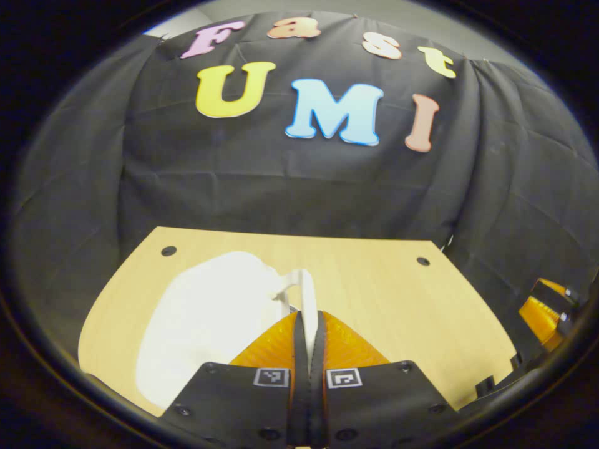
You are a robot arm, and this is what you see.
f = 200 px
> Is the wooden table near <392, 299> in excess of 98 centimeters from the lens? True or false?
false
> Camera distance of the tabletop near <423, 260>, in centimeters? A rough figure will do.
about 66 centimeters
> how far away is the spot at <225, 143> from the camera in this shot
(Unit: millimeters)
about 794 millimeters
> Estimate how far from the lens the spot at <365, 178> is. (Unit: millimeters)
about 871 millimeters
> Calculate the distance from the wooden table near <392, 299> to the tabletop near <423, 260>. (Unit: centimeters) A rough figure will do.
about 30 centimeters
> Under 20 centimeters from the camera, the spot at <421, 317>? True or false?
false
